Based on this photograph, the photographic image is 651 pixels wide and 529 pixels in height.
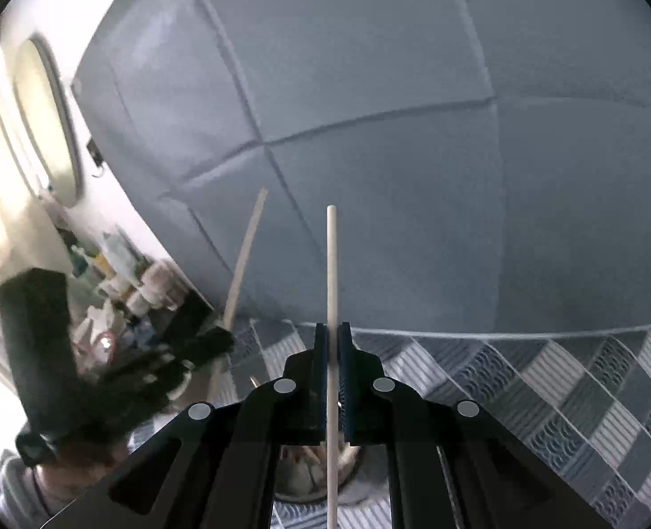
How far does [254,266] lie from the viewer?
1.353 ft

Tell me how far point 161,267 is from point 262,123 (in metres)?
0.457

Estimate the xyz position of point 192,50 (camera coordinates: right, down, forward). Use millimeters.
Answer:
(-134, -216, 189)

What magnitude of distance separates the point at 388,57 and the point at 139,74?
30.2 centimetres

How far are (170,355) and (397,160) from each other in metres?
0.225

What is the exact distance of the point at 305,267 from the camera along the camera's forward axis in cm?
36.3

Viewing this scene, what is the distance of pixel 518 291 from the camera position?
256mm

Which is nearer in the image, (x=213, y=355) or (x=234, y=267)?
(x=213, y=355)

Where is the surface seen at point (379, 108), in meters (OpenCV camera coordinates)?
(0.042, -0.121, 0.186)

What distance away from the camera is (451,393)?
0.991 ft

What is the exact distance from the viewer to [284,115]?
218mm

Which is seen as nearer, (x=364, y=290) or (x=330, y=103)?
(x=330, y=103)

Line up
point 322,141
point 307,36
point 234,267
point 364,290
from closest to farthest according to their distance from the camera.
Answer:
1. point 307,36
2. point 322,141
3. point 364,290
4. point 234,267

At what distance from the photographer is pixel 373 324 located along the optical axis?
1.342 ft

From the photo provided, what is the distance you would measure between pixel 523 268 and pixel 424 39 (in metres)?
0.233

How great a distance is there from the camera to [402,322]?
0.381 m

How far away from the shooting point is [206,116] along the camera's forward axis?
0.244m

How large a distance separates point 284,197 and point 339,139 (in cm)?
9.6

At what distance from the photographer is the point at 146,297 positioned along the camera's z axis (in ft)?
1.884

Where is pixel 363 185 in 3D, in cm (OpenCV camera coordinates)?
(3.4, -7.3, 24.3)

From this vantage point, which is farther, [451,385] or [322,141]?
[451,385]

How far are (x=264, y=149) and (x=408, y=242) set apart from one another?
6.81 inches

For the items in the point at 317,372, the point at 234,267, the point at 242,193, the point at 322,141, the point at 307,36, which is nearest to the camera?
the point at 317,372
